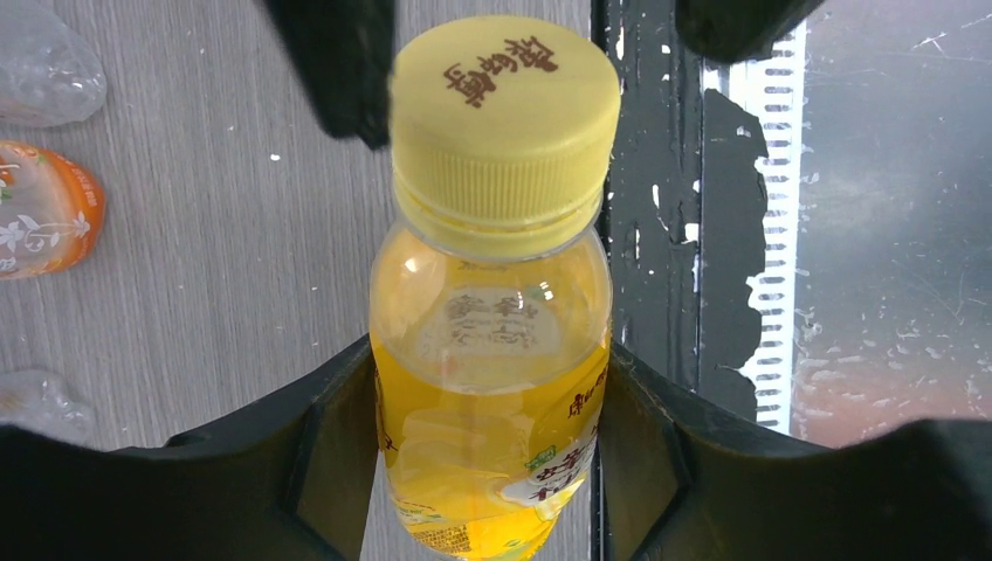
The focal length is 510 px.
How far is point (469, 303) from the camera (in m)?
0.083
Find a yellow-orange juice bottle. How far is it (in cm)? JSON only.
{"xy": [490, 320], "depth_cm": 8.5}
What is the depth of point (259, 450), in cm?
6.7
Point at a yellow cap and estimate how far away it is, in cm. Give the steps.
Position in the image: (504, 84)
Edges: (391, 137), (613, 137)
Size in pixels = 613 - 391 = 222 px
True size ~ 2.8 cm
Distance = focal length * true size / size in pixels = 510 * 2.8 / 222 = 6.4 cm
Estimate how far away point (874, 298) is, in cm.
33.8
